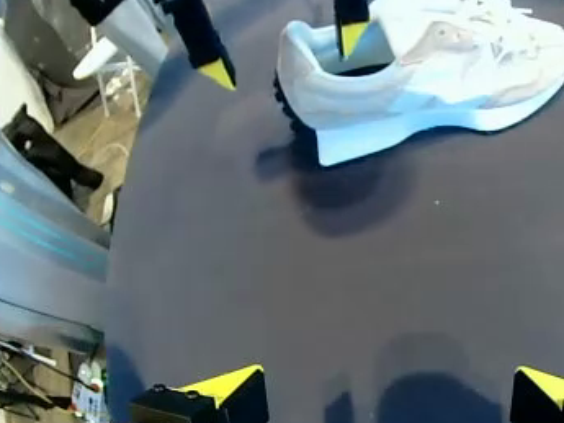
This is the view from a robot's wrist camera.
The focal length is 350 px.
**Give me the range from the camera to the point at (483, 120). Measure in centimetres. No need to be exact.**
25cm.

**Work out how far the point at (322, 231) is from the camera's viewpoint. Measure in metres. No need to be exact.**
0.28m.

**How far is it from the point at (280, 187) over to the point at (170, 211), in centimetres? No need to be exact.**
13cm.

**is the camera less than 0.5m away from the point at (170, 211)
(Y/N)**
Y.

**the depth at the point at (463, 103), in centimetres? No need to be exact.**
24cm.

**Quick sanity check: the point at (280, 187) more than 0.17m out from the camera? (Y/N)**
Y.

